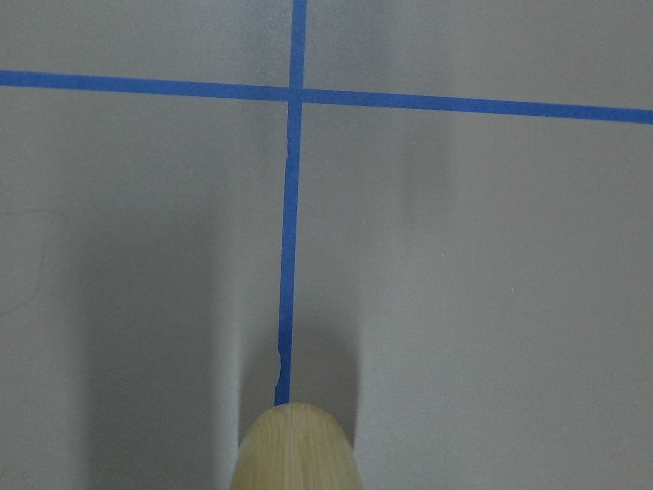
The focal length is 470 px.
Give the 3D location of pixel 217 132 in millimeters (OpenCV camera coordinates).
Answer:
(-77, -78, 333)

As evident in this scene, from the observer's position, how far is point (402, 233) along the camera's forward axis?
1.124 ft

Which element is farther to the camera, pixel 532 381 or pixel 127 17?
pixel 532 381

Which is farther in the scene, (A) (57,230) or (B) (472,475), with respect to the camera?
(B) (472,475)

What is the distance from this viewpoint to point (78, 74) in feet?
1.069

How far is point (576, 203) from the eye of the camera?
35.1 cm

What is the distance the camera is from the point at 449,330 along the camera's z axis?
0.346 metres

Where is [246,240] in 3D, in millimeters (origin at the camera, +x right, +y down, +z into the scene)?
(-58, -2, 335)

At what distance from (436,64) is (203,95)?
16.8 centimetres

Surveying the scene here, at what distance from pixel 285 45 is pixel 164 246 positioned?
16.6 cm

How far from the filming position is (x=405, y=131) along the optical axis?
34.1 centimetres

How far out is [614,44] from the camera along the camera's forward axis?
350mm

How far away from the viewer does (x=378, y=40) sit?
339mm

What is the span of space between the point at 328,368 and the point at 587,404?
19.8 centimetres

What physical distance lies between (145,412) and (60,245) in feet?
0.431

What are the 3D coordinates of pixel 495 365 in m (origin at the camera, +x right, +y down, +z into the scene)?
(0.124, 0.091, 0.349)

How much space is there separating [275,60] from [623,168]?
0.269 m

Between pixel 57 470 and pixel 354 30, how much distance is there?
0.375m

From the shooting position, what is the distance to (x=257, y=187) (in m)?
0.335

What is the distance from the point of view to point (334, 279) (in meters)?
0.340
